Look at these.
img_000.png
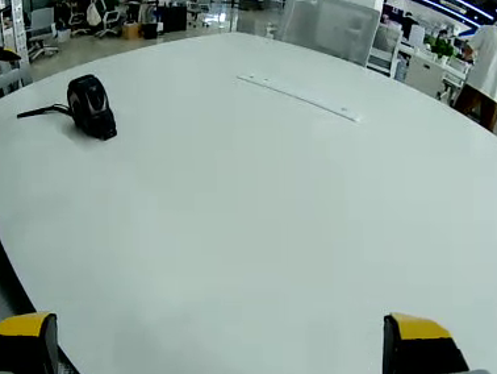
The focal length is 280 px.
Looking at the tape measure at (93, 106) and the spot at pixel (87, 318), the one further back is the tape measure at (93, 106).
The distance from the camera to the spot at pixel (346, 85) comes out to 753 mm.
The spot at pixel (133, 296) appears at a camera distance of 212 mm.
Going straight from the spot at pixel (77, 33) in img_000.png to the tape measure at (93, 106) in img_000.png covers 5595 mm.
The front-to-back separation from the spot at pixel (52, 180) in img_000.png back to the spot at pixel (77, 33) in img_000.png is 3766 mm.
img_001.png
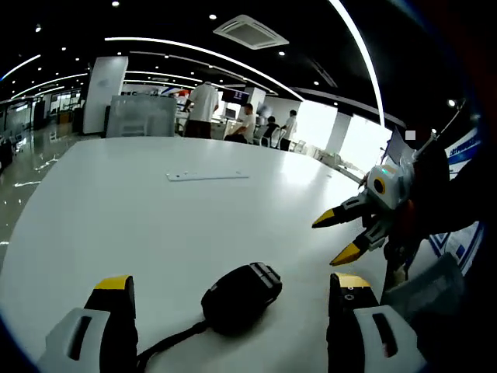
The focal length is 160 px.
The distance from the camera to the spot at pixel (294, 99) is 5573 mm.
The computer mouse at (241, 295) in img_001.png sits 134 mm from the camera.
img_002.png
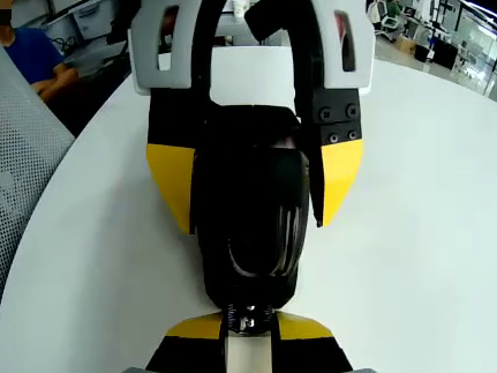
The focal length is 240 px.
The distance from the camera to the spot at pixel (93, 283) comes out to 129 mm.
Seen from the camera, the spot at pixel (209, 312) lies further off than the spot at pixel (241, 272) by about 31 mm.
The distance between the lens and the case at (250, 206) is 87 mm.
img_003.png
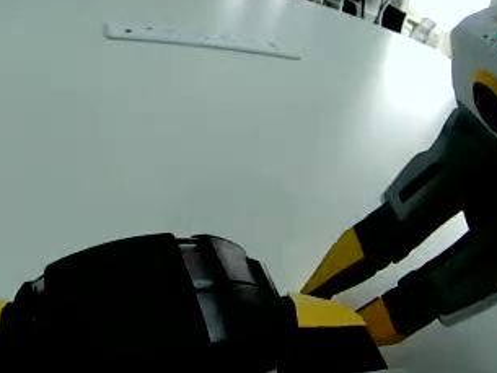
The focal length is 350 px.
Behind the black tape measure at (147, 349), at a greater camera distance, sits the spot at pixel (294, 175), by 205 mm.
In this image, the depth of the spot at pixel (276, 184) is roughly 257 mm.
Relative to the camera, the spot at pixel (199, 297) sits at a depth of 80 mm.
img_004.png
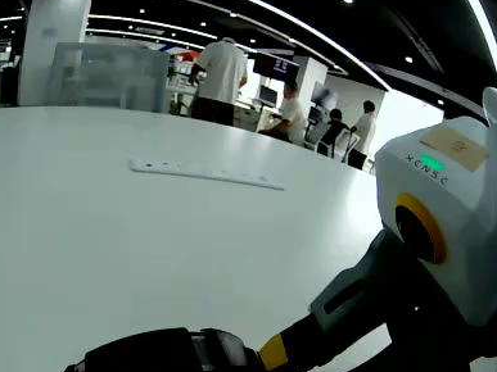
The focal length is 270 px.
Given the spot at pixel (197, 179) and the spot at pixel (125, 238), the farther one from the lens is the spot at pixel (197, 179).
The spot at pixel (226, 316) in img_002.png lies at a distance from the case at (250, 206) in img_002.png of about 56 mm.
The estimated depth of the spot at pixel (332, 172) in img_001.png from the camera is 1304 mm.
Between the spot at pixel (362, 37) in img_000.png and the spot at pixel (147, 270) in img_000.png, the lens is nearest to the spot at pixel (147, 270) in img_000.png.
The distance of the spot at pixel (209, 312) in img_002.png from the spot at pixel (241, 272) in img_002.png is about 51 mm.
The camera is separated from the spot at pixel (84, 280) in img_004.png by 167 mm.
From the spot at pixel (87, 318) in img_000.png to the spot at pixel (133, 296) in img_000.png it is 46 mm.
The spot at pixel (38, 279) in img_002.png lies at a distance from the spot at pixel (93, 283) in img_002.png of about 58 mm.
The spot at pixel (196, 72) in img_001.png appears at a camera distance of 4944 mm.
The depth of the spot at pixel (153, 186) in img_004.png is 353 mm.
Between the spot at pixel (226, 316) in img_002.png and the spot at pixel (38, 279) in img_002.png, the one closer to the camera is the spot at pixel (226, 316) in img_002.png.
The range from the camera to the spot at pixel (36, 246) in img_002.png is 143 mm.
